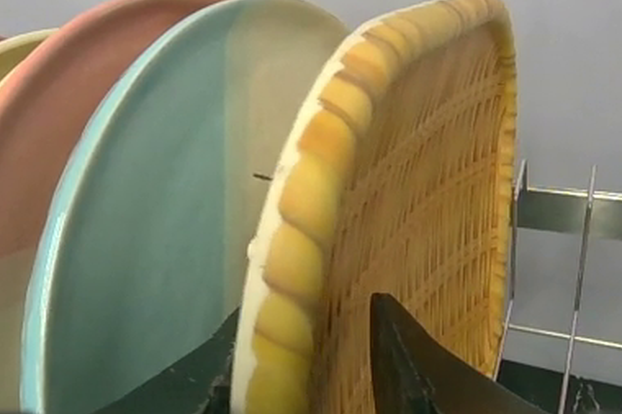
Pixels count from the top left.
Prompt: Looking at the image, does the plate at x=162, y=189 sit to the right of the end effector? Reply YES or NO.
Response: NO

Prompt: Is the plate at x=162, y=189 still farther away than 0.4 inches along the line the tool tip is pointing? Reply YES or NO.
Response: YES

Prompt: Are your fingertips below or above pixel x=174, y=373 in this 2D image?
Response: above

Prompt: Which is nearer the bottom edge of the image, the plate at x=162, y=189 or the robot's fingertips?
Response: the robot's fingertips

